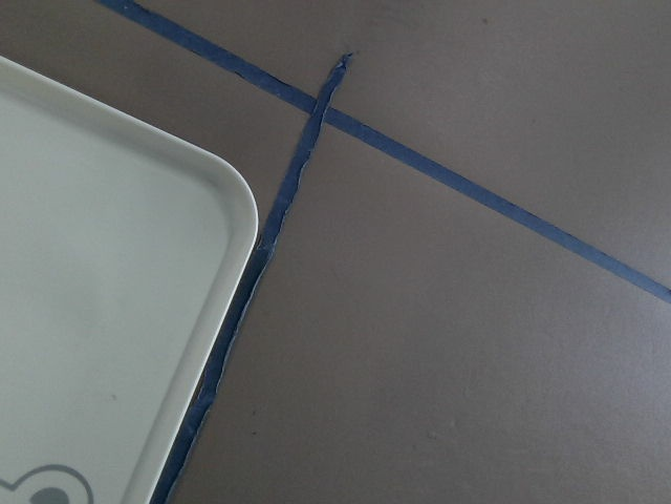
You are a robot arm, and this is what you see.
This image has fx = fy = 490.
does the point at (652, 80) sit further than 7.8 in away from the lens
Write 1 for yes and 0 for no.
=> 1
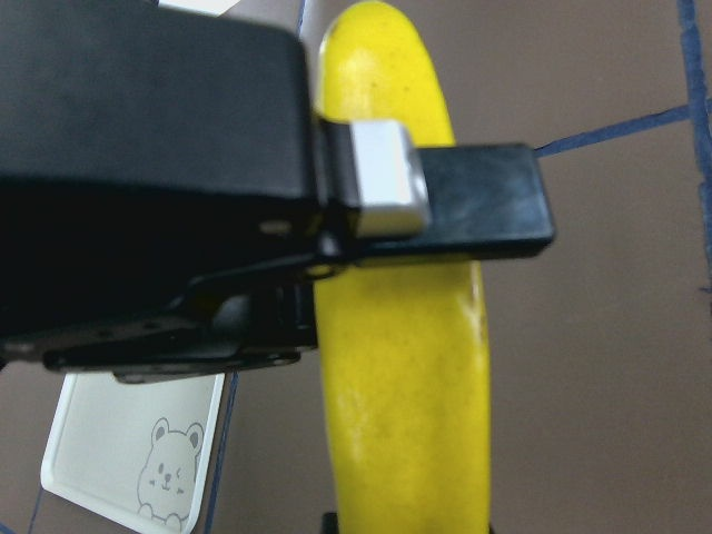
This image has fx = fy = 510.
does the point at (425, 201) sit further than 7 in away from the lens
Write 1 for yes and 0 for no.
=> 0
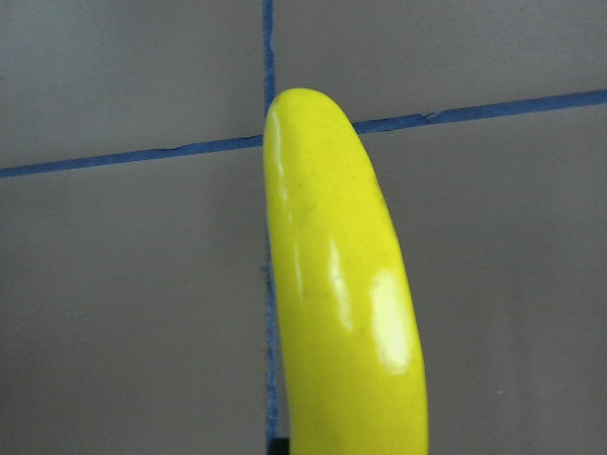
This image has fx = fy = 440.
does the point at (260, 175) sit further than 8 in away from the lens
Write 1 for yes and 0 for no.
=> 1
